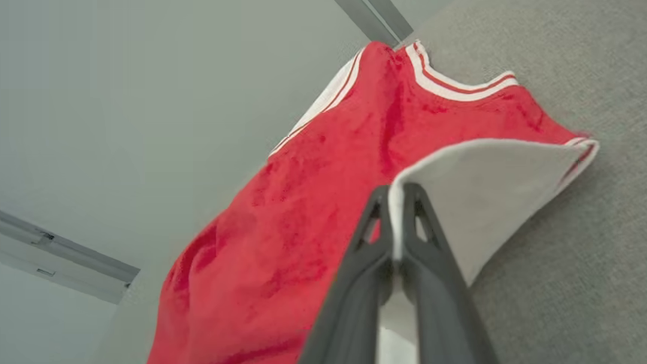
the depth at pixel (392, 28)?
674 mm
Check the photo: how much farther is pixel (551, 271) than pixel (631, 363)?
33 mm
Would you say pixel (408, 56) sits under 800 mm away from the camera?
Yes
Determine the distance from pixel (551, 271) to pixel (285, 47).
656 mm
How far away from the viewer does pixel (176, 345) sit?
343 mm
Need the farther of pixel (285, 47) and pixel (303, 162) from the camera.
Pixel (285, 47)
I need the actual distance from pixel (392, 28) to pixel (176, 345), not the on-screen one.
596 mm
